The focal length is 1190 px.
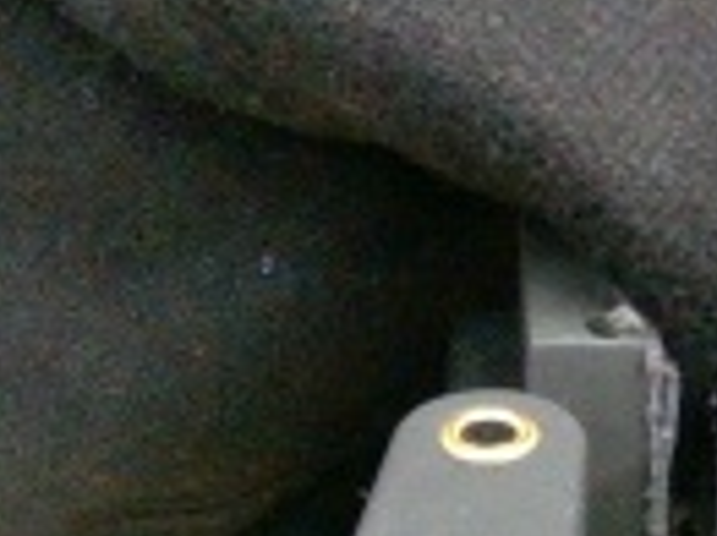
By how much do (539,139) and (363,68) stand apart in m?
0.012

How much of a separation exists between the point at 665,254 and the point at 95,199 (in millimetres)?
45

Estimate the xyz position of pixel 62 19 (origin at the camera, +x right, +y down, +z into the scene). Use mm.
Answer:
(-21, -18, 90)

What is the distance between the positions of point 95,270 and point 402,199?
0.025m

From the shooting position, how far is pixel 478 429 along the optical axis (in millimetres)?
75

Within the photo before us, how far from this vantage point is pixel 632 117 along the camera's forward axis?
0.077 m

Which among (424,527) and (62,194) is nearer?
(424,527)

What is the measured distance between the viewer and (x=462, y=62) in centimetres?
7.7

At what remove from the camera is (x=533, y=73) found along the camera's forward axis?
77 mm

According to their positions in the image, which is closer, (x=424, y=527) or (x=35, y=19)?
(x=424, y=527)

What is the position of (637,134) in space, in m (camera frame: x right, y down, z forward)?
(0.018, -0.009, 0.076)

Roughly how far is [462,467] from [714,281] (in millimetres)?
22

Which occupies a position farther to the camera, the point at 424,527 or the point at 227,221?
the point at 227,221

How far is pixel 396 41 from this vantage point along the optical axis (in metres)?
0.077

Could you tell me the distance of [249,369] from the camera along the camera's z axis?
0.330 ft

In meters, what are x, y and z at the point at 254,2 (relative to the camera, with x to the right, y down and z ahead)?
(-0.007, -0.018, 0.079)

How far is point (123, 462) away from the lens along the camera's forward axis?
10.3cm

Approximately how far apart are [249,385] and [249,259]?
0.43 inches

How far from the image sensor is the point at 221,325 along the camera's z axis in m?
0.099

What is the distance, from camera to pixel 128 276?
9.8 cm
